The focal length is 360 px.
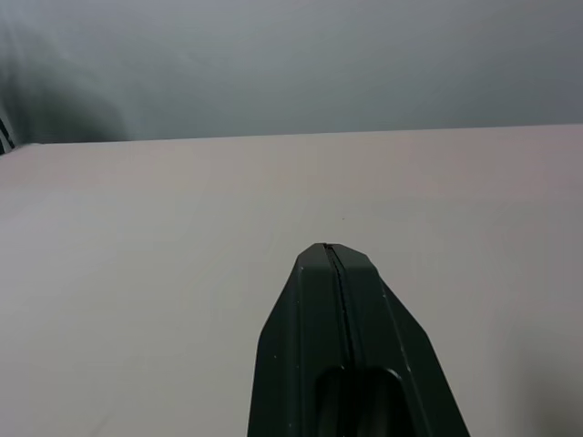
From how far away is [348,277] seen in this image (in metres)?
0.073

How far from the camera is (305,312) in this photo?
6.5cm

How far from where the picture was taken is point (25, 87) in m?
0.842

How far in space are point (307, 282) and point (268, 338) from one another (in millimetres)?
13

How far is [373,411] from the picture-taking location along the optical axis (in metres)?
0.062

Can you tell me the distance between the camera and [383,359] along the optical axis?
60 mm

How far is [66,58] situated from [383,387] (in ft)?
3.245

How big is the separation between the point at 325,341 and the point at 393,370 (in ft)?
0.039

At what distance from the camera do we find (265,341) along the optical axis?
2.56 inches

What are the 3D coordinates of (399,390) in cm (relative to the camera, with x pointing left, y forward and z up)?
(-1.8, 5.8, -2.8)

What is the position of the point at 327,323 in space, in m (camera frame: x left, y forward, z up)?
(-0.007, 0.064, -0.019)

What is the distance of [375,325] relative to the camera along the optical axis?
6.5 centimetres

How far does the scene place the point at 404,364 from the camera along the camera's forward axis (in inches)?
2.37

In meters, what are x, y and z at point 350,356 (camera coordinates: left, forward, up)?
(-0.011, 0.061, -0.023)

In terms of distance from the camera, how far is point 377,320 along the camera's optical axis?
66mm
